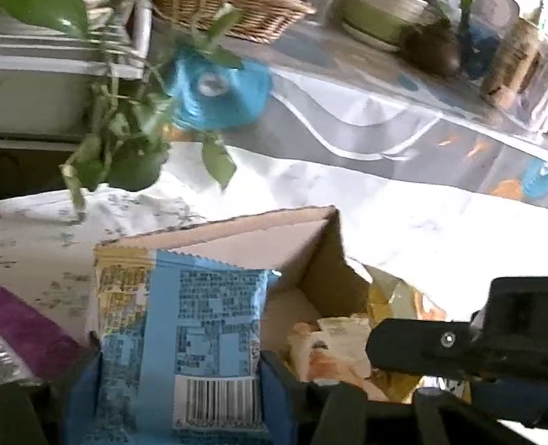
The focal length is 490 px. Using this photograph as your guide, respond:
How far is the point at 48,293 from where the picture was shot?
0.33 m

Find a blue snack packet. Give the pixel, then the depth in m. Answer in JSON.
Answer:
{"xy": [187, 349], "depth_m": 0.133}

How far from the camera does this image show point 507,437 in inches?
3.00

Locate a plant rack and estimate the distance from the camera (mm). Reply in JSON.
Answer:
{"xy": [5, 45], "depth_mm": 297}

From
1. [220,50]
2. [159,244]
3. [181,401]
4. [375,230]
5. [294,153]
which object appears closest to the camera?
[181,401]

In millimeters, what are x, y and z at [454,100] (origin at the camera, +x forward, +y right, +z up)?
(663, 271, 179)

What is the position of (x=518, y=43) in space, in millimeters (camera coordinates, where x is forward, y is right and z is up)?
(703, 426, 299)

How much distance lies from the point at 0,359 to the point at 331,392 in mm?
216

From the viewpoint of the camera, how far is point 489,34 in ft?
2.53

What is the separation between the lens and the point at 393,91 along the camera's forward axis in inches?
22.30

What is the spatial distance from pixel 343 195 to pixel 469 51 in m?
0.42

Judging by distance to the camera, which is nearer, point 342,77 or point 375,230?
point 342,77

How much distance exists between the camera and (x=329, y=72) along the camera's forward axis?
524 millimetres

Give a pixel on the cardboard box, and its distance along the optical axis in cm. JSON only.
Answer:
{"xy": [251, 232], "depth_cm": 32.2}

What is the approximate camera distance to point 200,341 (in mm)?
136

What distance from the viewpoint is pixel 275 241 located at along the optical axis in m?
0.34

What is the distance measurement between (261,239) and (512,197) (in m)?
0.57

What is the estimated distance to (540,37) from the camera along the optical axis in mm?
678

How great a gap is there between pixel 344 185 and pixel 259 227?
28.9 centimetres

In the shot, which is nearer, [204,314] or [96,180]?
[204,314]
